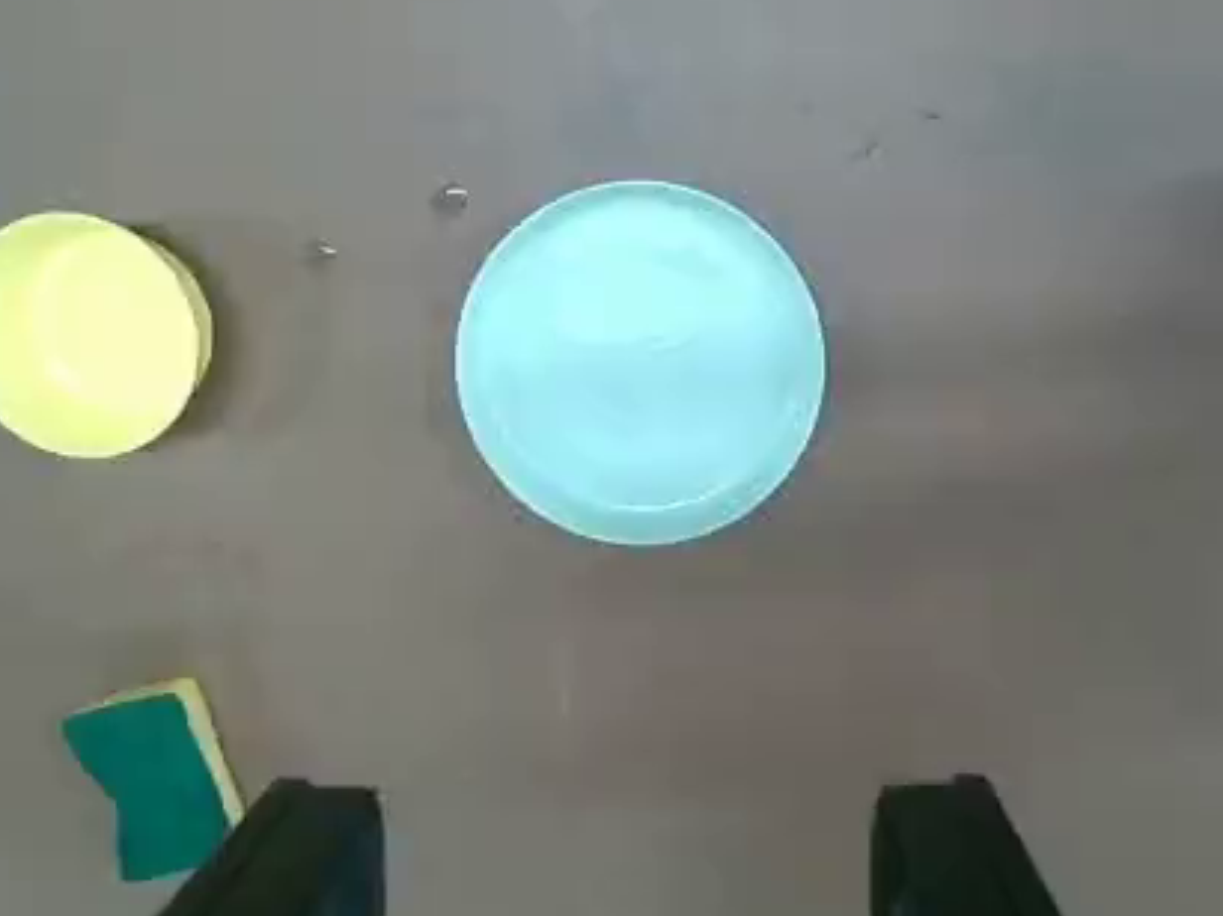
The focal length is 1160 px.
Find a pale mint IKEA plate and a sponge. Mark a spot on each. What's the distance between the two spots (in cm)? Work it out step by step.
Pale mint IKEA plate: pixel (635, 340), depth ≈ 58.7 cm
Sponge: pixel (147, 742), depth ≈ 61.5 cm
Difference across the image ≈ 34.0 cm
Depth difference = 61.5 - 58.7 = 2.8 cm
Total distance = √(difference across the image² + depth difference²) = √(34.0² + 2.8²) = 34.1 cm
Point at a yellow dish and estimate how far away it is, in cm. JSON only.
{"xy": [81, 322], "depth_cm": 58.6}
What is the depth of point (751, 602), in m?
0.621
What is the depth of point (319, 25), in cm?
55.8
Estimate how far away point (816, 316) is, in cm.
56.9
